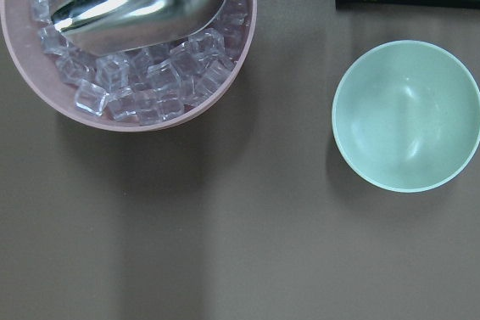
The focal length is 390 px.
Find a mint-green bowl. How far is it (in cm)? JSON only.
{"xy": [408, 110], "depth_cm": 40.0}
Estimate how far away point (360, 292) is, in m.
0.404
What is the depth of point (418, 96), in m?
0.396
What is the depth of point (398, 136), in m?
0.400
